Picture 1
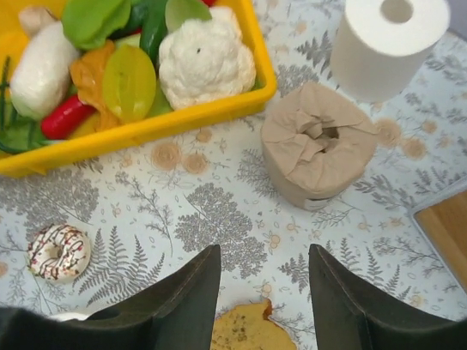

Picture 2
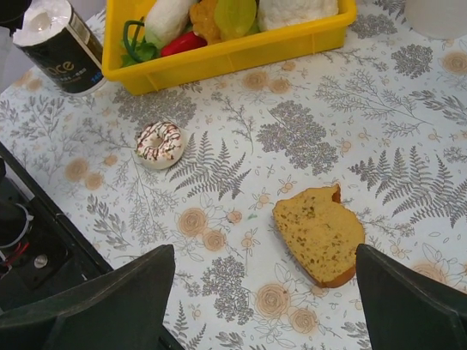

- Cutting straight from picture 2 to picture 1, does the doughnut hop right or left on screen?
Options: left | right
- left
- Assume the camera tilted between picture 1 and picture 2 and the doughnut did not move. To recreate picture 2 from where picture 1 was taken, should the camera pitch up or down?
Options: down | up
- down
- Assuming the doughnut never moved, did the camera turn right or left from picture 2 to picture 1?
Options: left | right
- right
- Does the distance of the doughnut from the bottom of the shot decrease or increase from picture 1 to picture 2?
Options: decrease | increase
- increase
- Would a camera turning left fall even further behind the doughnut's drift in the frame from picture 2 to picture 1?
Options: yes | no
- no
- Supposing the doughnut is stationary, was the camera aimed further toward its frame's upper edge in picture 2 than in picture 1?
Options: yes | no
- no
